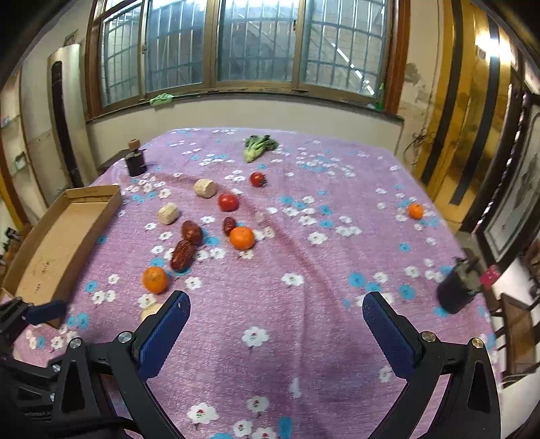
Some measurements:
Estimate the distance from the camera to the leafy green vegetable located at (258,146). -> 51.6 cm.
Give me the range from the camera to the dark cylinder located at (136,162). -> 41.6 cm.
Give me the direct distance from the small tangerine located at (416,211) to the dark cylinder located at (136,162). -> 65.4 cm.
